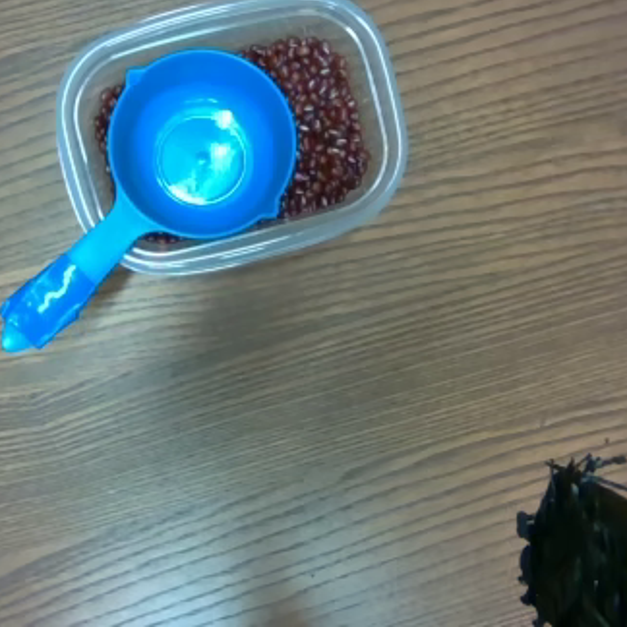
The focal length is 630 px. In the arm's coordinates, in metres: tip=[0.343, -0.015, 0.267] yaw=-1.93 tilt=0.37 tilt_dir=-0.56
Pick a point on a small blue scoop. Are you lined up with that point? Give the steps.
Small blue scoop: pixel (200, 130)
Where the gripper would land: (202, 304)
Error right in the image ≈ -0.003 m
Error up in the image ≈ 0.094 m
Image right, in the arm's axes = (cos(yaw), sin(yaw)) = (cos(-1.93), sin(-1.93)) = (-0.352, -0.936)
Image up, in the arm's axes = (-sin(yaw), cos(yaw)) = (0.936, -0.352)
Move = error right · image right + error up · image up = -0.003 · (-0.352, -0.936) + 0.094 · (0.936, -0.352) = (0.089, -0.030) m
Goal = tip + move = (0.343, -0.015) + (0.089, -0.030) = (0.432, -0.045) m
Length of the move = √(0.089² + (-0.030)²) = 0.094 m
Lined up (within 0.02 m)? 0.094 ≥ 0.02, so no
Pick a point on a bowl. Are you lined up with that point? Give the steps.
Bowl: pixel (235, 24)
Where the gripper would land: (202, 304)
Error right in the image ≈ 0.013 m
Error up in the image ≈ 0.142 m
Image right, in the arm's axes = (cos(yaw), sin(yaw)) = (cos(-1.93), sin(-1.93)) = (-0.352, -0.936)
Image up, in the arm's axes = (-sin(yaw), cos(yaw)) = (0.936, -0.352)
Move = error right · image right + error up · image up = 0.013 · (-0.352, -0.936) + 0.142 · (0.936, -0.352) = (0.128, -0.062) m
Goal = tip + move = (0.343, -0.015) + (0.128, -0.062) = (0.471, -0.077) m
Length of the move = √(0.128² + (-0.062)²) = 0.142 m
Lined up (within 0.02 m)? 0.142 ≥ 0.02, so no
